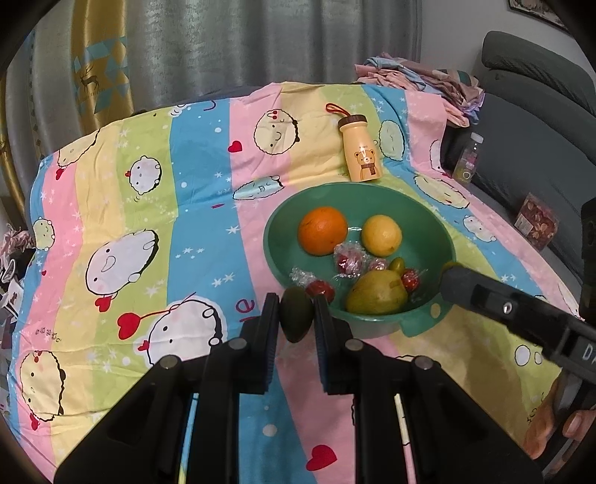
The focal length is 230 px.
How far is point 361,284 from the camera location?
217 mm

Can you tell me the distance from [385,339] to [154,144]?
492 millimetres

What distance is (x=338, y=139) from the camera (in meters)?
0.452

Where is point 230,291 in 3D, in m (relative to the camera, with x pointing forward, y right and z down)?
(0.267, -0.085, 0.059)

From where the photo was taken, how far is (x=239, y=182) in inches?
17.11

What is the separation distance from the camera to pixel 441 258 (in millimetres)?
217

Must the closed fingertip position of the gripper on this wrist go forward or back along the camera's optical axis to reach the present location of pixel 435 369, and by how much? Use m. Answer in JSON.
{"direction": "back", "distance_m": 0.071}

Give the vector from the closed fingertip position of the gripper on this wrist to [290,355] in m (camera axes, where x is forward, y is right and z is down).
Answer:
(0.081, -0.009, 0.079)

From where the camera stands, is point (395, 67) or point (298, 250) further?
point (395, 67)

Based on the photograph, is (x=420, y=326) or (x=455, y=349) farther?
(x=455, y=349)

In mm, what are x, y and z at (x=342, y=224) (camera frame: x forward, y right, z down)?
(283, 54, -24)

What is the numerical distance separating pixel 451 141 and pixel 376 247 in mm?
624

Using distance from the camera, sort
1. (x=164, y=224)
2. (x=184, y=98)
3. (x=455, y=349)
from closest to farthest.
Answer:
(x=455, y=349)
(x=164, y=224)
(x=184, y=98)

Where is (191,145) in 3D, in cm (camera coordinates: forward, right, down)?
(37.2, -20.5, -18.7)

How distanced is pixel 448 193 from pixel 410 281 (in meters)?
0.368

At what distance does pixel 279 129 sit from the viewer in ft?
1.333

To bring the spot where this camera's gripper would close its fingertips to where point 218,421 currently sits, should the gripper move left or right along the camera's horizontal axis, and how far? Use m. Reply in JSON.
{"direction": "left", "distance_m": 0.021}

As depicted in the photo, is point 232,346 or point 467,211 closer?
point 232,346

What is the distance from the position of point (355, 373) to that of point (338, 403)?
14.3 centimetres

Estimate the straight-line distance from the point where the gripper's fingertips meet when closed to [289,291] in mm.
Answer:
16

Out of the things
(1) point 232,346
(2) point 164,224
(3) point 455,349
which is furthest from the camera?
(2) point 164,224

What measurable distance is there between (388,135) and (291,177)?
0.884 feet

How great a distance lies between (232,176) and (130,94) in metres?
0.633

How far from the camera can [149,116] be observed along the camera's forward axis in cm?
34.5

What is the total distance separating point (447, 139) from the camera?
0.594 m

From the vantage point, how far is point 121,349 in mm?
195

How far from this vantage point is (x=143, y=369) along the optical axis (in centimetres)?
18.3
